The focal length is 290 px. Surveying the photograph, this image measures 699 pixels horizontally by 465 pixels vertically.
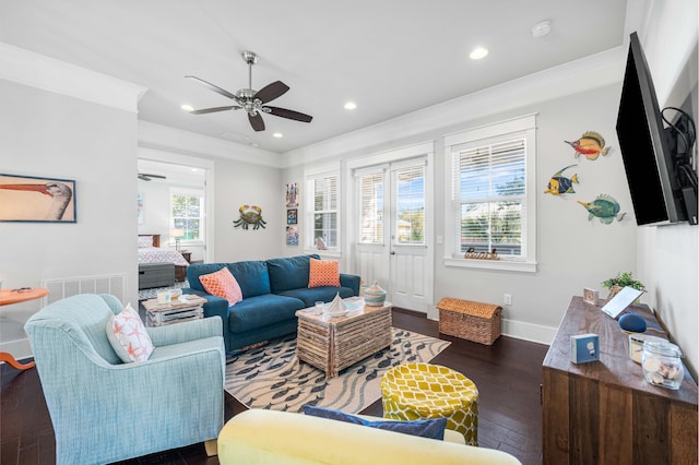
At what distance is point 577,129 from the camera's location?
9.77 ft

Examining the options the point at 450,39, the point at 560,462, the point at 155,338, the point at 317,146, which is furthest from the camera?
the point at 317,146

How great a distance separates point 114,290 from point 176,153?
2462 mm

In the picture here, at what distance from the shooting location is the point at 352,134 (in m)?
5.03

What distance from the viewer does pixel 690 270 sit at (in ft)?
3.87

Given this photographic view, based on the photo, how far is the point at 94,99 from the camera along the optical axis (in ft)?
10.5

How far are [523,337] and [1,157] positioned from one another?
5585 millimetres

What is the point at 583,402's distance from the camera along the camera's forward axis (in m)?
1.07

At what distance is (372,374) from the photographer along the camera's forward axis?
98.7 inches

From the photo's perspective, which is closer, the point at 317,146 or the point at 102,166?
the point at 102,166

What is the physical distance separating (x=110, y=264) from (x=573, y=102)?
528 cm

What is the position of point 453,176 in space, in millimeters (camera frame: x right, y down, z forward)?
(1372, -740, 3854)

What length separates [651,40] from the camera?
6.56ft

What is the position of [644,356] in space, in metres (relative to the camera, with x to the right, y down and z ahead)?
(1.08, 0.45, 1.07)

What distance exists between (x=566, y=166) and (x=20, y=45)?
5364 millimetres

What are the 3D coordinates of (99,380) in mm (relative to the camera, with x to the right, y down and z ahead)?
(-1185, 703, 1391)

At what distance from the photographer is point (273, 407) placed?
2.04 meters

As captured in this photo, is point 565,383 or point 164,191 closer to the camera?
point 565,383

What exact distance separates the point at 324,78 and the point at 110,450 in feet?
11.2

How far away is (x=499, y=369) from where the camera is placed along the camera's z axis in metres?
2.60

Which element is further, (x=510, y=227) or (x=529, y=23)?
(x=510, y=227)

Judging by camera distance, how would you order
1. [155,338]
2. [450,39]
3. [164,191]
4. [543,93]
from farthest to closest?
1. [164,191]
2. [543,93]
3. [450,39]
4. [155,338]

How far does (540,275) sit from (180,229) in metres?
8.86
